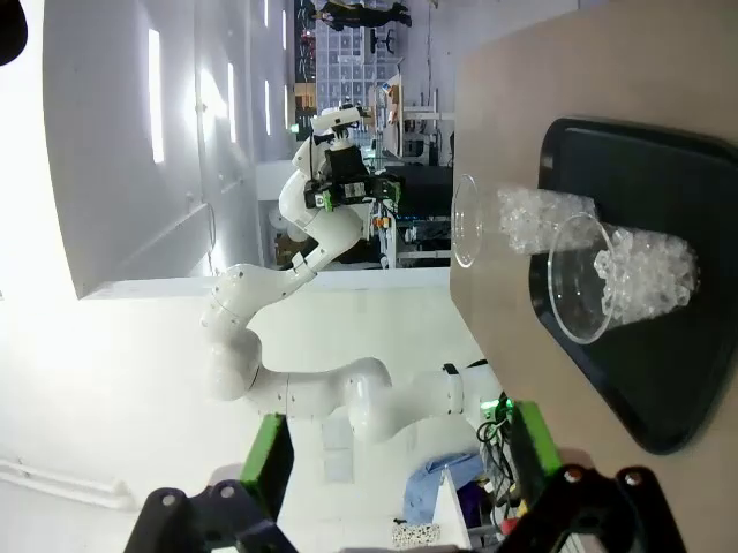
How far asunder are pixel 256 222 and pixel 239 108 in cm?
134.7

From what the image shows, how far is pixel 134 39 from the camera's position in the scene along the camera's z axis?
2161 mm

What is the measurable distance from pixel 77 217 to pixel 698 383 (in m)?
2.59

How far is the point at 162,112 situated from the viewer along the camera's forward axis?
2.65 m

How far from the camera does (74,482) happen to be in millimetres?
1685

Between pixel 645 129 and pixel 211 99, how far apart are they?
3.85 m

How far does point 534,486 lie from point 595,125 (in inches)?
18.12

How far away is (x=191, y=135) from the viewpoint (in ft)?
10.24

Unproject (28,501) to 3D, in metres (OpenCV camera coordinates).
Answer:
(-1.964, 1.249, 1.666)

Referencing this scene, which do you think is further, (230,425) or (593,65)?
(230,425)

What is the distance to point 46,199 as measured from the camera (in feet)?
5.05

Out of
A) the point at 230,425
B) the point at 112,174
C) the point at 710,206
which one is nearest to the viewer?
the point at 710,206

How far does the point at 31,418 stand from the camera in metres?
1.57

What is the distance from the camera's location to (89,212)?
81.49 inches

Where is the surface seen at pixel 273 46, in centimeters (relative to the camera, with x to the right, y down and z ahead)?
(-108.7, -303.0, 455.9)

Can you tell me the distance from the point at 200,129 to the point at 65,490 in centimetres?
289.5

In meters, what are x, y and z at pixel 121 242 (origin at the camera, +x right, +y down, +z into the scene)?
(-1.528, -0.304, 2.378)

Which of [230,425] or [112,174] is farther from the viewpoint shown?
[112,174]

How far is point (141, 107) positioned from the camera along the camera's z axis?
2399 mm

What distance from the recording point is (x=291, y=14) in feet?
16.12

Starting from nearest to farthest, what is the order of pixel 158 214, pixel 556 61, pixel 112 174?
pixel 556 61 < pixel 112 174 < pixel 158 214

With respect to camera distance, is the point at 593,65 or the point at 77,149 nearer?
the point at 593,65

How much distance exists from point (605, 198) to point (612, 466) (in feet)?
1.02
